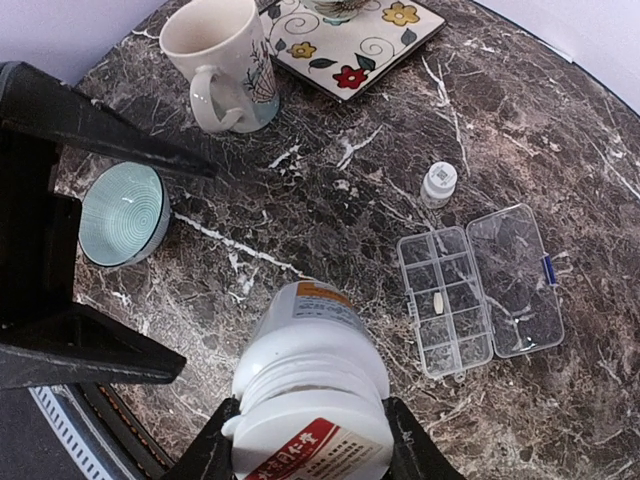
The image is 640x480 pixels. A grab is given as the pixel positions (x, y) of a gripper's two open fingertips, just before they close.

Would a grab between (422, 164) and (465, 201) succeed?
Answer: Yes

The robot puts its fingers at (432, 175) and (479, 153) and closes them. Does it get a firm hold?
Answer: No

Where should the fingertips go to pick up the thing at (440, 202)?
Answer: [[413, 178], [458, 203]]

